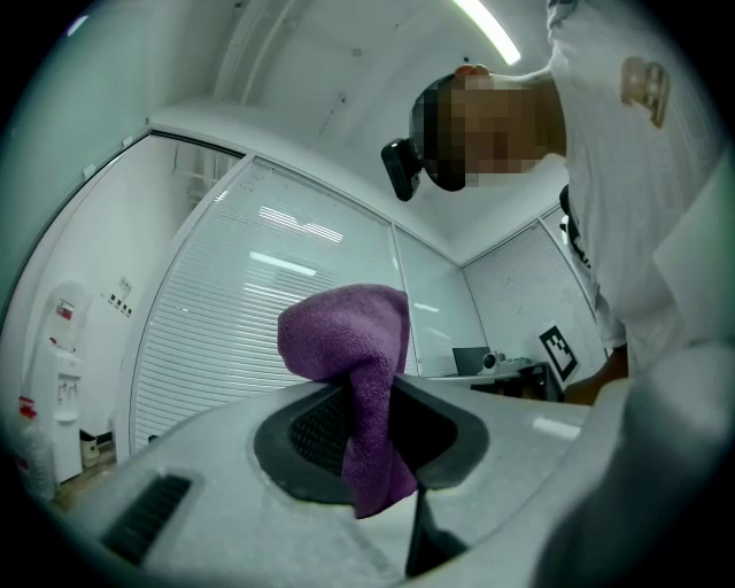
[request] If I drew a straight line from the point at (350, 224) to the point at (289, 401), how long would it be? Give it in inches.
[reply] It comes to 50.3 inches.
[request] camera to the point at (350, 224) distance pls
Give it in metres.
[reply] About 1.222 metres from the camera.
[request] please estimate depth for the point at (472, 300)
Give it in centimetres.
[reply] The depth is 202.0 centimetres.
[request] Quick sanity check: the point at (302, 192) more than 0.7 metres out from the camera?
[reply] yes
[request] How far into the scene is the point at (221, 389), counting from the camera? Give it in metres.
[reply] I'd say 0.421 metres.
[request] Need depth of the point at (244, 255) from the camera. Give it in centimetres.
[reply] The point at (244, 255) sits about 65.9 centimetres away.
